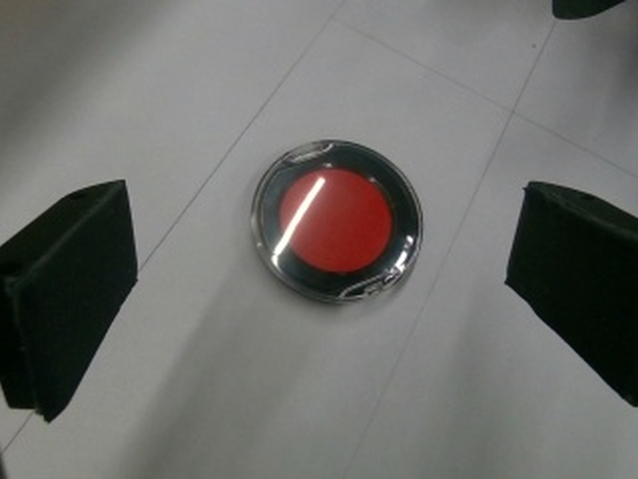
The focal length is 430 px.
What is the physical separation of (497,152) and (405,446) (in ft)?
0.405

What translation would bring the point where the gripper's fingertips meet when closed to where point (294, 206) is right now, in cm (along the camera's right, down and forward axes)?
(-0.8, -0.7, 4.8)

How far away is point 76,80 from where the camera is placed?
17.0 cm

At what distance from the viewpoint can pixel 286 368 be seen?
5.66 inches

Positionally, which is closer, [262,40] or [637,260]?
[637,260]

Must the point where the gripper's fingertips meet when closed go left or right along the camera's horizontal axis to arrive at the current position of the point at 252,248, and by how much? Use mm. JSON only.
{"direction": "left", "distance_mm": 23}

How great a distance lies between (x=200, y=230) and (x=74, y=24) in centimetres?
11.1

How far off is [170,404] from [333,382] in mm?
53

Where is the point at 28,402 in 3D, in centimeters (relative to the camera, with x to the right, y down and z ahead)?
(-4.4, 2.5, 6.3)

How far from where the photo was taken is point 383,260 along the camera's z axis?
15.4 centimetres

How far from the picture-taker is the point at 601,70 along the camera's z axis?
8.41 inches

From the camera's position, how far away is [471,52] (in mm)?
206

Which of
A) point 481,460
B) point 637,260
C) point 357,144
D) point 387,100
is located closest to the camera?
point 637,260

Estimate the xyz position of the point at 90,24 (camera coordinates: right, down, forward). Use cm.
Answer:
(-9.9, -9.3, 18.1)

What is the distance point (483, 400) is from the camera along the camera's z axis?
15.0cm

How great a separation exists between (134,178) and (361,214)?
86 millimetres

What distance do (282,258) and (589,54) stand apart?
0.186 meters

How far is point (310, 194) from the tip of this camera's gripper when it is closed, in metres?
0.052

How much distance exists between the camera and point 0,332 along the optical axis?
0.059 meters

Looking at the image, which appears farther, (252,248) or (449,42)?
(449,42)

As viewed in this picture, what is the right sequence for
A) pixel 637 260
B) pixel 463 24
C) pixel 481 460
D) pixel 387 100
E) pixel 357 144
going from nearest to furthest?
1. pixel 637 260
2. pixel 481 460
3. pixel 357 144
4. pixel 387 100
5. pixel 463 24

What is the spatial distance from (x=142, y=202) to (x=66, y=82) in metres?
0.063

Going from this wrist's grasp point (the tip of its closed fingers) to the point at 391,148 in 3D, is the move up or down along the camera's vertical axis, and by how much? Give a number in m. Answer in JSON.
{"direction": "up", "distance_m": 0.033}

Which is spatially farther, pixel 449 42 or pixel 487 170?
pixel 449 42

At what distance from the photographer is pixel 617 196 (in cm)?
18.9

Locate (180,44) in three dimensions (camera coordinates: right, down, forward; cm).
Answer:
(-6.0, -8.4, 18.4)

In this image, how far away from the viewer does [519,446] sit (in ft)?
0.481
